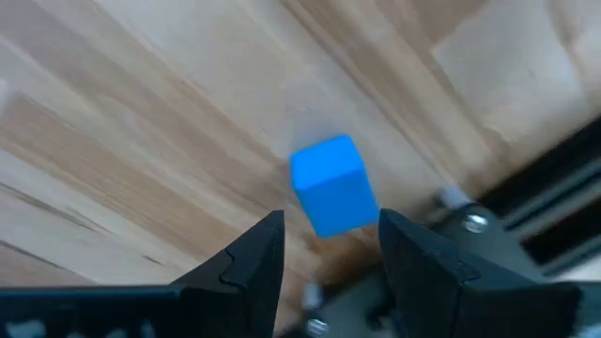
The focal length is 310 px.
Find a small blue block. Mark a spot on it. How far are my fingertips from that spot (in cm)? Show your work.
Where the fingertips would meet: at (335, 222), depth ~ 10.9 cm
Small blue block: at (331, 183), depth ~ 12.6 cm
Ahead = object depth - fingertip depth = 12.6 - 10.9 = 1.7 cm
Right of the fingertips ~ 0.0 cm
Down from the fingertips ~ -1.3 cm
Total distance = sqrt(ahead**2 + right**2 + down**2) = sqrt(1.7**2 + 0.0**2 + (-1.3)**2) = 2.1 cm
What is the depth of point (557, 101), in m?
0.152
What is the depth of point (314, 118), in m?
0.146
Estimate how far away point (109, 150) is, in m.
0.144
